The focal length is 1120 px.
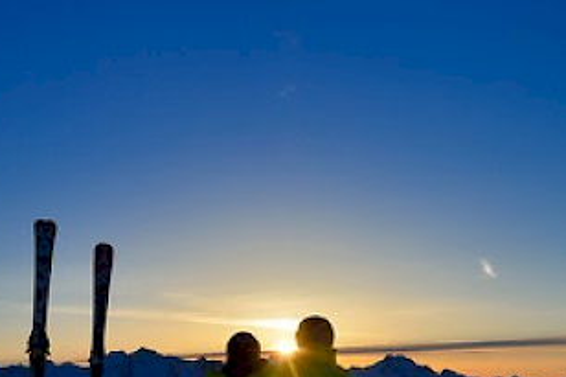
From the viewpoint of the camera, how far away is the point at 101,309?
46.5 feet

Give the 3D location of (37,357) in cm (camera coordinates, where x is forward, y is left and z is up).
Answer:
(1350, 298, -206)

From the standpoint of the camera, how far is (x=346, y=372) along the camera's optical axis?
10162mm

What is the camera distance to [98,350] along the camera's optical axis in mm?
14273

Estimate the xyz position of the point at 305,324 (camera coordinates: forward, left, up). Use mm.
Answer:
(10149, -209, -1240)

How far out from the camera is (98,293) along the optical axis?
14.2 metres

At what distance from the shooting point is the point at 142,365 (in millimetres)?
70577

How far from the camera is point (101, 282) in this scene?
14.2 m

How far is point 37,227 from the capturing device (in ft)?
44.8

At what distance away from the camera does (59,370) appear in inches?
2445

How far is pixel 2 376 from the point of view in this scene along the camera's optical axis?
2832 inches
